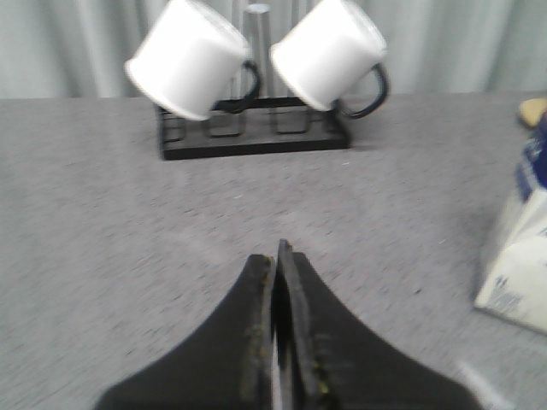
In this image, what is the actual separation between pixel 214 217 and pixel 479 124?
1.311 ft

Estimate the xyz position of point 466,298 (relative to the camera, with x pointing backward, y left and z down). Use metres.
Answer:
(-0.325, -0.148, 0.086)

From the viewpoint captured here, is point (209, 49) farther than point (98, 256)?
Yes

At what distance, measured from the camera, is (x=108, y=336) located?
0.945 ft

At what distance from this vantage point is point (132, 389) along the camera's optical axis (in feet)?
0.197

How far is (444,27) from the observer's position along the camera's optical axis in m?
0.657

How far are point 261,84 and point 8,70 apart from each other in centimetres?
37.2

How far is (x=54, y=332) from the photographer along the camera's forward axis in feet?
0.951

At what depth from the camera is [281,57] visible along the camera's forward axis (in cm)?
43.7

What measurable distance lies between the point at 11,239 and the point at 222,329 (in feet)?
1.174

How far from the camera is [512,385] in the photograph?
268 mm

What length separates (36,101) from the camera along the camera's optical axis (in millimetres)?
591

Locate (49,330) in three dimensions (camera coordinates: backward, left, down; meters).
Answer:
(-0.290, 0.155, 0.100)

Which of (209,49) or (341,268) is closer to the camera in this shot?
(341,268)

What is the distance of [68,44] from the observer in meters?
0.584

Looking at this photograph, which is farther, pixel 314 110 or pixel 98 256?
pixel 314 110

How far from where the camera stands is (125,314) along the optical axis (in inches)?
11.93

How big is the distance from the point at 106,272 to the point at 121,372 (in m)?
0.091

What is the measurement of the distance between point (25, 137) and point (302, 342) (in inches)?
21.19

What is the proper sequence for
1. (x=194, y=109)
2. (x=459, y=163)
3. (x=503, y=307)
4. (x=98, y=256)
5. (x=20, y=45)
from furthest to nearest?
(x=20, y=45)
(x=459, y=163)
(x=194, y=109)
(x=98, y=256)
(x=503, y=307)

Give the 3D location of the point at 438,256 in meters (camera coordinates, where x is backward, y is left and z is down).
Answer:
(-0.362, -0.142, 0.061)

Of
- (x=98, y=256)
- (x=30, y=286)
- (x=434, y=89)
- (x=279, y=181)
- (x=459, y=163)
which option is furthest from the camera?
(x=434, y=89)
